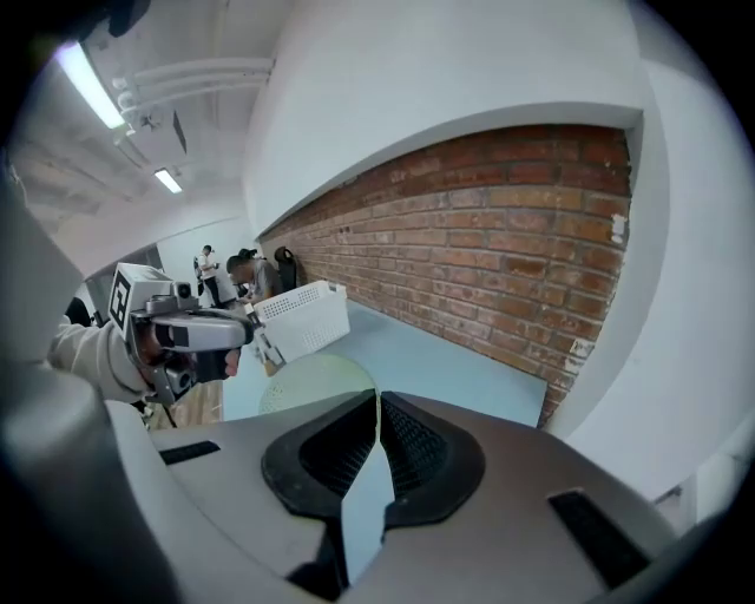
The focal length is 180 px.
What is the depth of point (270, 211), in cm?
159.4
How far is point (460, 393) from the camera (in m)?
0.454
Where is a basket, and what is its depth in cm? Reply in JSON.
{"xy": [308, 317], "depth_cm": 64.2}
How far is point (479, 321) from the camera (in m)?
0.546
